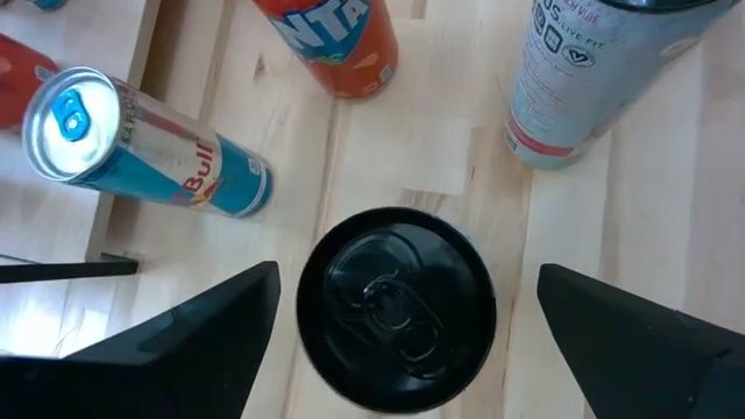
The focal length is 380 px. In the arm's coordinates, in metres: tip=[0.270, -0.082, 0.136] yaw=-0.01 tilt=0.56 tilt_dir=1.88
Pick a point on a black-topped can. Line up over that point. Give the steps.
Black-topped can: at (397, 302)
Spot straight below the gripper: (410, 278)
Offset right in the image ~ -0.003 m
Offset up in the image ~ -0.006 m
Image right, in the arm's axes = (cos(yaw), sin(yaw)) = (cos(-0.01), sin(-0.01)) = (1.000, -0.010)
Image up, in the arm's axes = (-sin(yaw), cos(yaw)) = (0.010, 1.000)
Move = offset right * image right + offset up * image up = -0.003 * (1.000, -0.010) + (-0.006) * (0.010, 1.000) = (-0.003, -0.006) m
Target = tip + move = (0.270, -0.082) + (-0.003, -0.006) = (0.267, -0.088) m
Distance to move = sqrt((-0.003)**2 + (-0.006)**2) = 0.007 m
Lined up to begin with (within 0.02 m)? 0.007 < 0.02, so yes
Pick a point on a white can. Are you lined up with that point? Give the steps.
White can: at (603, 44)
Spot straight below the gripper: (410, 278)
Offset right in the image ~ 0.059 m
Offset up in the image ~ 0.070 m
Image right, in the arm's axes = (cos(yaw), sin(yaw)) = (cos(-0.01), sin(-0.01)) = (1.000, -0.010)
Image up, in the arm's axes = (-sin(yaw), cos(yaw)) = (0.010, 1.000)
Move = offset right * image right + offset up * image up = 0.059 * (1.000, -0.010) + 0.070 * (0.010, 1.000) = (0.060, 0.069) m
Target = tip + move = (0.270, -0.082) + (0.060, 0.069) = (0.330, -0.013) m
Distance to move = sqrt(0.060**2 + 0.069**2) = 0.091 m
Lined up (within 0.02 m)? 0.091 >= 0.02, so no
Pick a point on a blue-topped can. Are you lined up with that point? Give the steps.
Blue-topped can: at (110, 143)
Spot straight below the gripper: (410, 278)
Offset right in the image ~ -0.126 m
Offset up in the image ~ 0.055 m
Image right, in the arm's axes = (cos(yaw), sin(yaw)) = (cos(-0.01), sin(-0.01)) = (1.000, -0.010)
Image up, in the arm's axes = (-sin(yaw), cos(yaw)) = (0.010, 1.000)
Move = offset right * image right + offset up * image up = -0.126 * (1.000, -0.010) + 0.055 * (0.010, 1.000) = (-0.125, 0.056) m
Target = tip + move = (0.270, -0.082) + (-0.125, 0.056) = (0.145, -0.026) m
Distance to move = sqrt((-0.125)**2 + 0.056**2) = 0.137 m
Lined up (within 0.02 m)? 0.137 >= 0.02, so no
